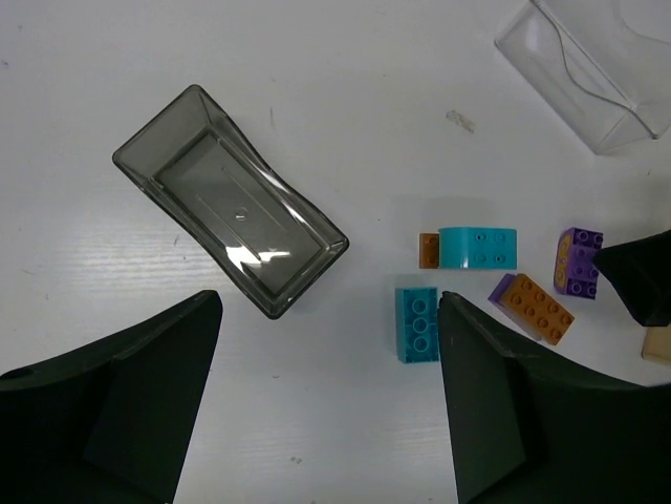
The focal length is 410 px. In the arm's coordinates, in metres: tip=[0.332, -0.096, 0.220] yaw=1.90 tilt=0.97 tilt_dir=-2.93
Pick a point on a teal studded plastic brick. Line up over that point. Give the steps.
Teal studded plastic brick: pixel (417, 301)
Where the gripper would land: (294, 295)
Offset right in the image ≈ 0.107 m
Offset up in the image ≈ -0.006 m
Image right, in the arm's axes = (cos(yaw), sin(yaw)) = (cos(1.90), sin(1.90)) = (-0.323, 0.946)
Image up, in the arm's axes = (-sin(yaw), cos(yaw)) = (-0.946, -0.323)
Move = offset right * image right + offset up * image up = 0.107 * (-0.323, 0.946) + (-0.006) * (-0.946, -0.323) = (-0.029, 0.103) m
New position = tip + move = (0.332, -0.096) + (-0.029, 0.103) = (0.303, 0.007) m
Distance to move = sqrt((-0.029)^2 + 0.103^2) = 0.107 m
Already lined up (within 0.02 m)? 0.107 >= 0.02, so no
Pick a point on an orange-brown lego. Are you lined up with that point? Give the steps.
Orange-brown lego: pixel (543, 317)
Where the gripper would land: (294, 295)
Offset right in the image ≈ 0.217 m
Offset up in the image ≈ -0.020 m
Image right, in the arm's axes = (cos(yaw), sin(yaw)) = (cos(1.90), sin(1.90)) = (-0.323, 0.946)
Image up, in the arm's axes = (-sin(yaw), cos(yaw)) = (-0.946, -0.323)
Move = offset right * image right + offset up * image up = 0.217 * (-0.323, 0.946) + (-0.020) * (-0.946, -0.323) = (-0.051, 0.212) m
New position = tip + move = (0.332, -0.096) + (-0.051, 0.212) = (0.281, 0.116) m
Distance to move = sqrt((-0.051)^2 + 0.212^2) = 0.218 m
Lined up (within 0.02 m)? 0.218 >= 0.02, so no
